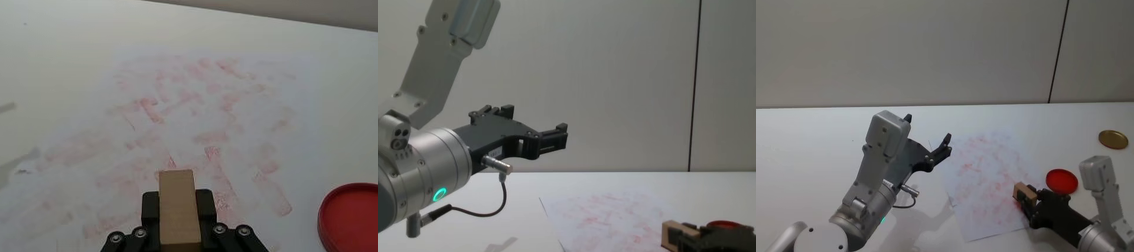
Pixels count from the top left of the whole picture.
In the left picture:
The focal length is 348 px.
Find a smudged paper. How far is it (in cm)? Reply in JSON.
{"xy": [178, 113], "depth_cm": 28.9}
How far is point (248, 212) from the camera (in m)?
0.208
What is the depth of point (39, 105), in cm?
30.9
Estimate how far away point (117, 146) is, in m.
0.259
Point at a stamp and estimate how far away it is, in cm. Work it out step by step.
Location: (178, 220)
Edge pixels: (158, 222), (199, 220)
Apparent span = sqrt((199 - 158)**2 + (222 - 220)**2) = 41 px
Physical span ~ 1.7 cm
Depth = focal length * physical span / apparent span = 348 * 1.7 / 41 = 14.4 cm
